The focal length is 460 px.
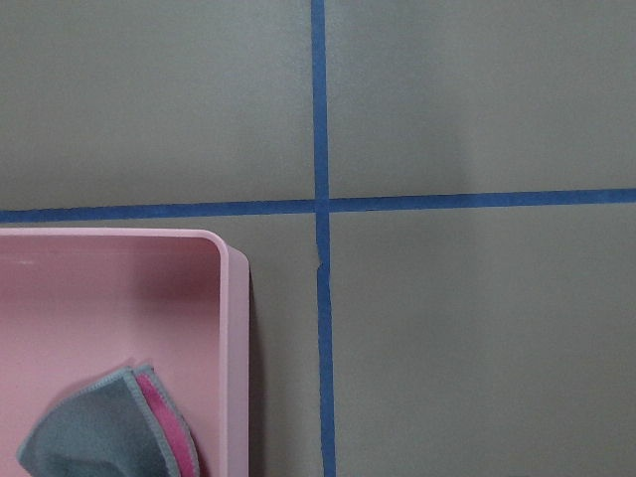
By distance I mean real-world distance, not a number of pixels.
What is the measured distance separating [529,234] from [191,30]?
297 millimetres

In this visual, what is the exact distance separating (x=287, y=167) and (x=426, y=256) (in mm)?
123

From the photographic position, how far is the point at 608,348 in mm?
334

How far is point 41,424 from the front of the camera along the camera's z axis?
31.4 cm

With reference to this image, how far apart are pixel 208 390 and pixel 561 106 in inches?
13.22

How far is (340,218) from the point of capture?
343 millimetres

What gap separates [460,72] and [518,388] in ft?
0.779

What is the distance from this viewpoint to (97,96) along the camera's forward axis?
0.351 meters

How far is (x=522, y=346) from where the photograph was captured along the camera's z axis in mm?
336

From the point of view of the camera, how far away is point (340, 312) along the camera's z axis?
1.117 ft

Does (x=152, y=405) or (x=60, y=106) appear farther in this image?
(x=60, y=106)

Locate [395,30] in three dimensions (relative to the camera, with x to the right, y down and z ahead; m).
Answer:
(0.057, -0.156, 0.347)

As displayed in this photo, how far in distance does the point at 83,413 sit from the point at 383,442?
21.0 cm

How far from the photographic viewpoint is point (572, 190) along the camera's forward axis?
1.112ft

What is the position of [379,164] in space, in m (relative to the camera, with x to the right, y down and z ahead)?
(0.045, -0.054, 0.344)

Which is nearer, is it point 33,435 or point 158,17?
point 33,435

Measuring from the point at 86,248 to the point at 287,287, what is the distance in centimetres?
14.9

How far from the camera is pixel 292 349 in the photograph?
340 millimetres

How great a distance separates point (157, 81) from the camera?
350 mm

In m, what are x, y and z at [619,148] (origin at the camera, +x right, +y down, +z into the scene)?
(0.222, -0.065, 0.339)
